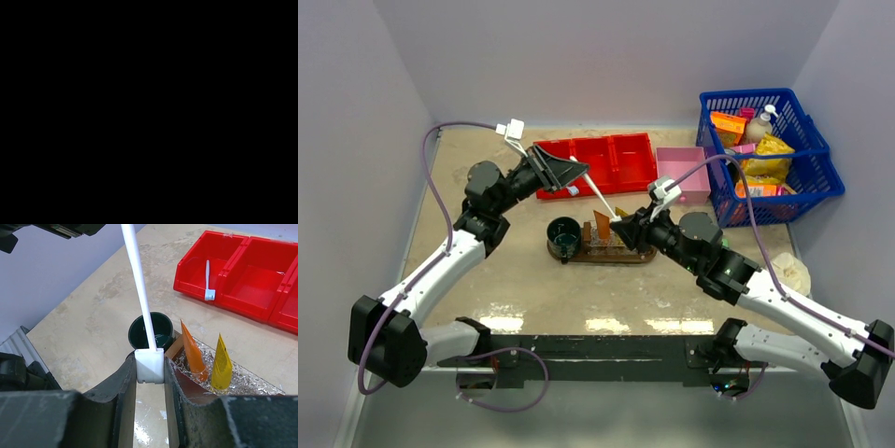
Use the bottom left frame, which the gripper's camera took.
### In three-dimensional space, how far apart are the dark green cup seen at (x=140, y=329) and pixel (x=176, y=354)?
About 10.6 cm apart.

### What's the distance to the dark green cup seen at (x=140, y=329) from the camera position?
The dark green cup seen at (x=140, y=329) sits about 38.8 cm away.

### Please report how much more distance separates the camera from pixel (x=29, y=269) than from pixel (x=153, y=423).
Estimated 20.4 cm.

### Tell me if pixel (x=279, y=244) is beyond 30 cm from the camera.
yes

### How far into the scene is pixel (x=289, y=372), counting from the camera?
34.6 cm.

